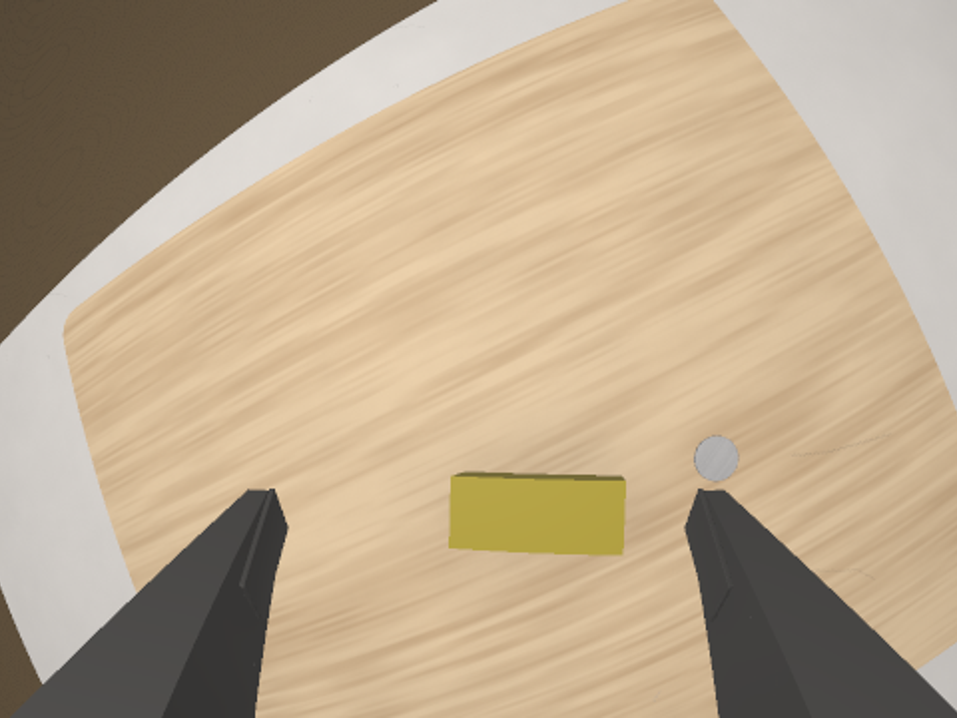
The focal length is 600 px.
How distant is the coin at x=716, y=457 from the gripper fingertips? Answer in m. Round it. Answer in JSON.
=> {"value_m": 0.14}
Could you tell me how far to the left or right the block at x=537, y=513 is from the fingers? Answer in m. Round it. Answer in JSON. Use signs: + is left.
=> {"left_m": -0.02}
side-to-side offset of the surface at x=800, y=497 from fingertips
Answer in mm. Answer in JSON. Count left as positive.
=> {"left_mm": -130}
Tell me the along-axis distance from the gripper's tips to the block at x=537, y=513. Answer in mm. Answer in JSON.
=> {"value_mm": 56}
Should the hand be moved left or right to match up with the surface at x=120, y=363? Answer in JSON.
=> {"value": "left"}
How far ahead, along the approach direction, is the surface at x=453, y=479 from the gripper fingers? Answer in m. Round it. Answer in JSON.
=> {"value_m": 0.07}
